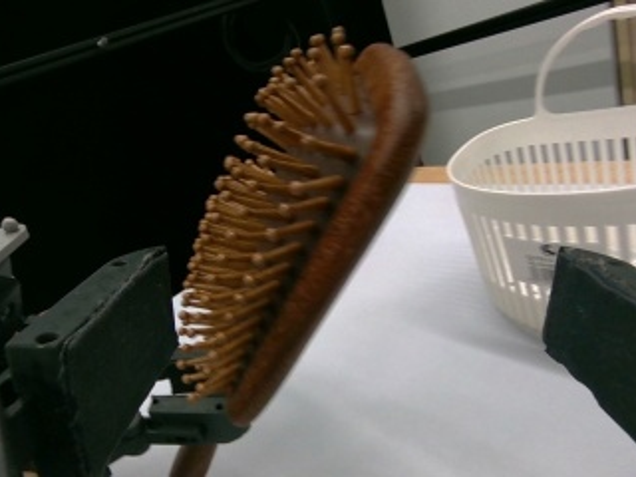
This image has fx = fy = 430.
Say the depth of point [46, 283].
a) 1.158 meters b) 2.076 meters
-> a
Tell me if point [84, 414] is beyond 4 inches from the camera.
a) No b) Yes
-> a
